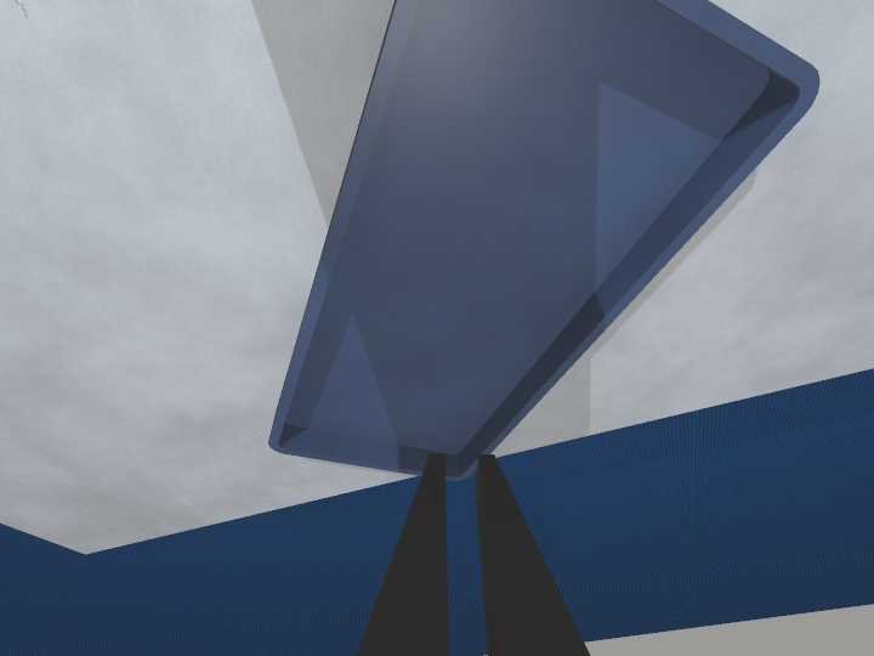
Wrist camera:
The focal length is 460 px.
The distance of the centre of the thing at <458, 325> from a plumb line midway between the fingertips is 7 millimetres.
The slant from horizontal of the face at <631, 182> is 0 deg.
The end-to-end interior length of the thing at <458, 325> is 258 millimetres.
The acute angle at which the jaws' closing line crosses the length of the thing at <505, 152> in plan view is 68 deg.
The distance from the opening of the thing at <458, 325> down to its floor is 17 millimetres.
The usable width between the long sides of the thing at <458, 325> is 119 millimetres.
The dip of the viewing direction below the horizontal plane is 45 deg.
